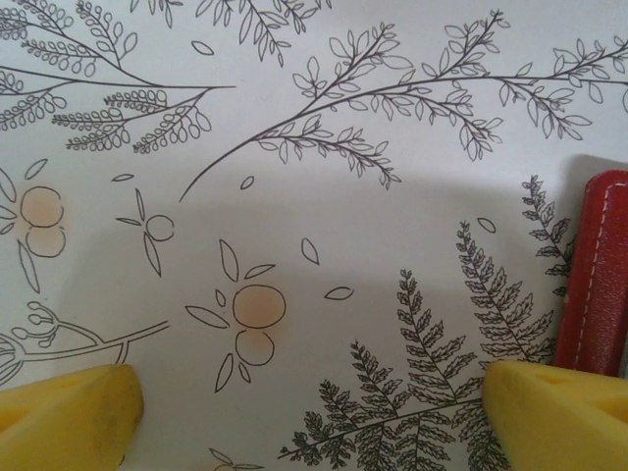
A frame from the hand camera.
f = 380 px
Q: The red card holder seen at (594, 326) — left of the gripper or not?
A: no
